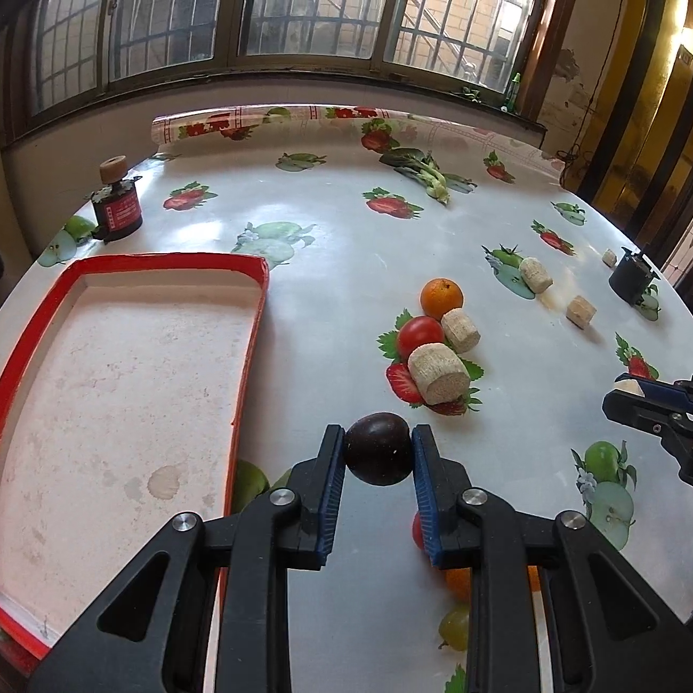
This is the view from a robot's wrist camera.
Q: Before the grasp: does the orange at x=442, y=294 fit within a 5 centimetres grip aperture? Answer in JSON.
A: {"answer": true}
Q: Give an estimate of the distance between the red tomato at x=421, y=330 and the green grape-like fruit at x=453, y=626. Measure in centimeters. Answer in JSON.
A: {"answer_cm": 18}
